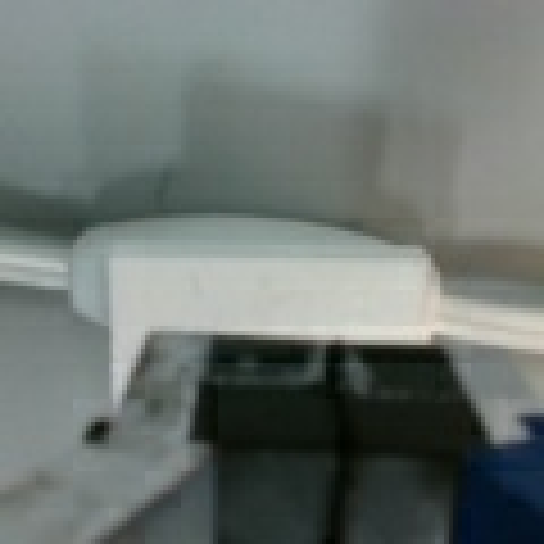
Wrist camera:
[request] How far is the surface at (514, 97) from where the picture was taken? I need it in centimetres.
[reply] 10
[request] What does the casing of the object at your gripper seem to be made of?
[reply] Hard, smooth plastic.
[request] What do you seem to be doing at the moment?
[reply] I seem to be gripping or handling a white inline piece on a cord.
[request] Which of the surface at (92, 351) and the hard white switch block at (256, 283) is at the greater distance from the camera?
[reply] surface at (92, 351)
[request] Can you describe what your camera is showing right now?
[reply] A blurry close-up shows a white, rounded object with a white cord running out of each side, at the tips of a gripper with dark pads, against a plain grey background with something blue at the lower right.
